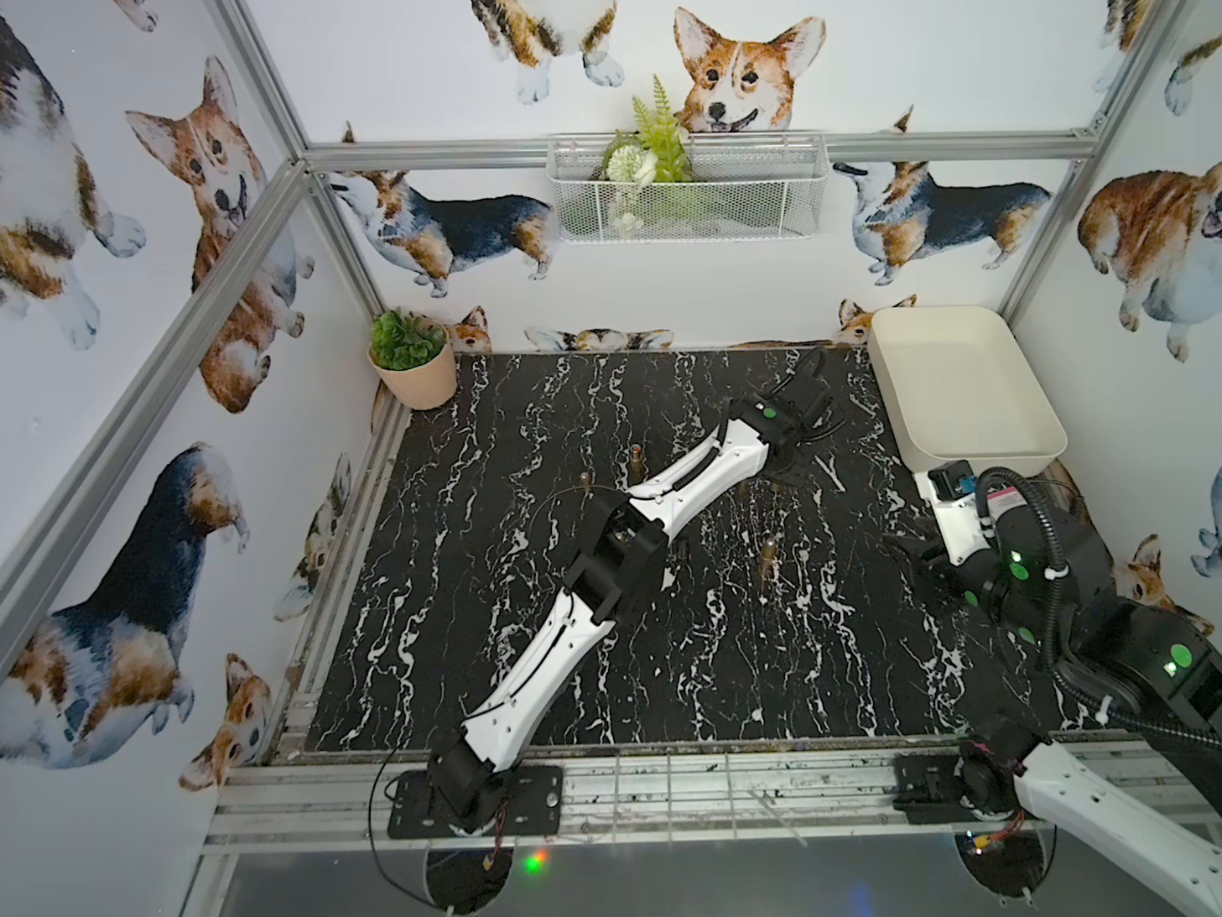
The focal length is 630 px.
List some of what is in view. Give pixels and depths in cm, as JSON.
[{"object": "green fern with white flower", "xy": [659, 152], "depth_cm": 83.3}, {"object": "potted green plant", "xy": [413, 355], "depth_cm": 105.8}, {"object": "white wire basket", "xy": [662, 186], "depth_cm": 85.6}]
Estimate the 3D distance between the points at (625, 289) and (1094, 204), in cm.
79.4
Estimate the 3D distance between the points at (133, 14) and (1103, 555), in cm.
105.8
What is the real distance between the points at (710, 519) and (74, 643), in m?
0.74
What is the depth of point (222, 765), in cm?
76.9
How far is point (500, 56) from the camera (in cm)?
85.8
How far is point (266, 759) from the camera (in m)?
0.81
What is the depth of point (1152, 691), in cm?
43.8
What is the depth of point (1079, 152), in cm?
94.8
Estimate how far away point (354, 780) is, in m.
0.78
